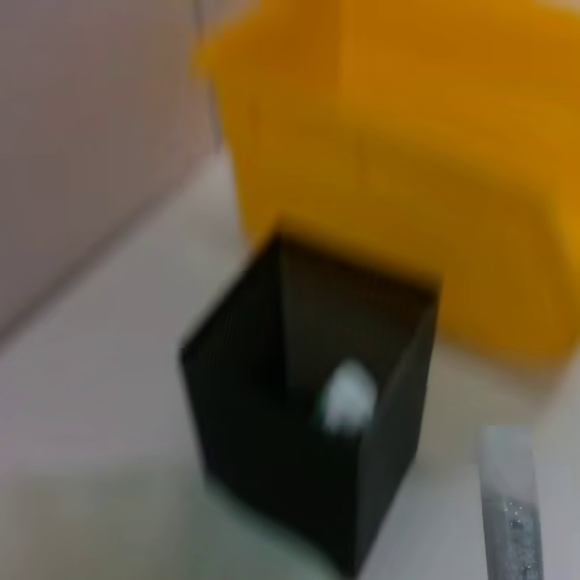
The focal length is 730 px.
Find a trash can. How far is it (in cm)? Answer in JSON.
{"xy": [306, 311], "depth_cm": 30.6}
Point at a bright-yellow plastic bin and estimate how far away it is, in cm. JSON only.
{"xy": [499, 138], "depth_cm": 44.0}
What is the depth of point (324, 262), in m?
0.283
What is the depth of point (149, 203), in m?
0.465
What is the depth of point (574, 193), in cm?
42.6
